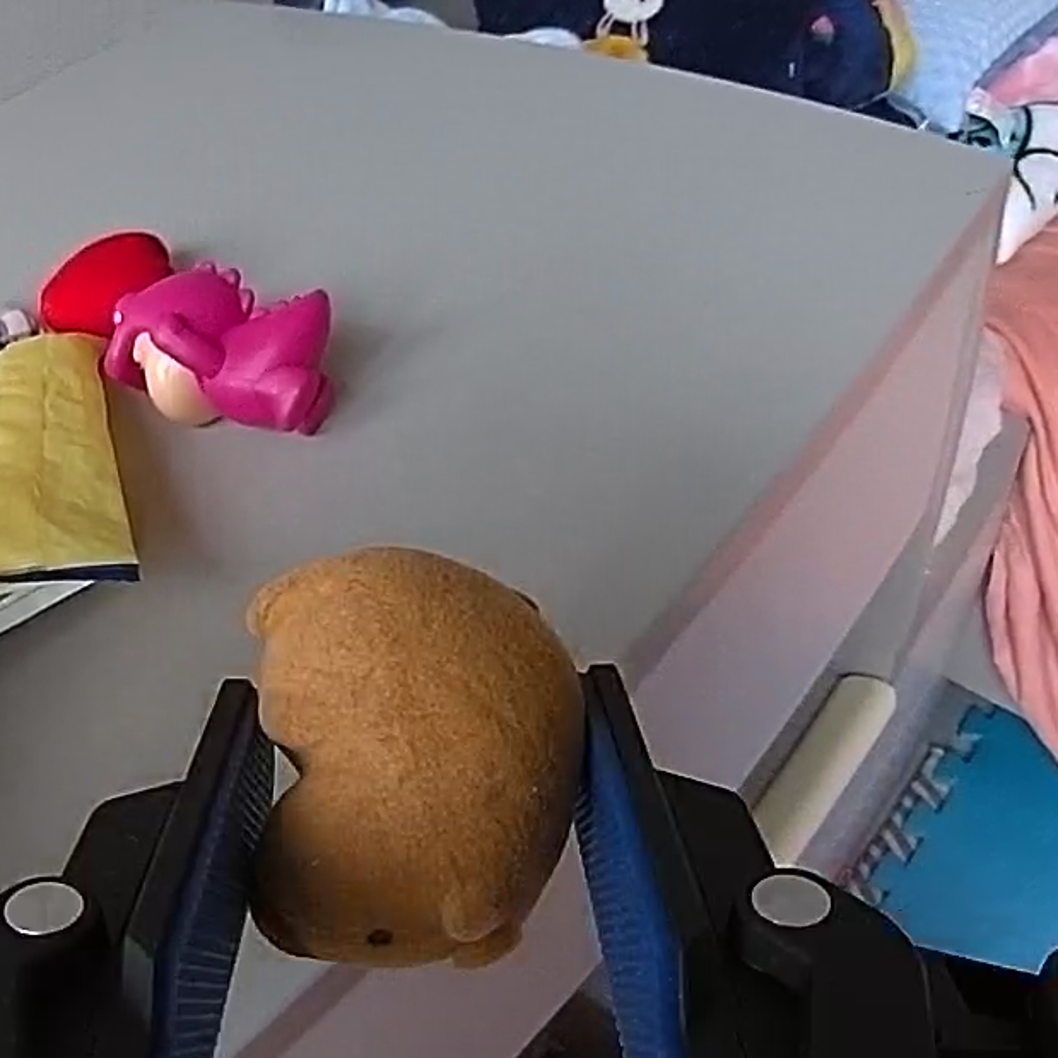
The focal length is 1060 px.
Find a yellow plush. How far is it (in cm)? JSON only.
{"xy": [414, 687], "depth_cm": 10.1}
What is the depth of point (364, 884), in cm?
9.6
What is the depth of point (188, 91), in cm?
50.7
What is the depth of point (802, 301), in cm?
29.6
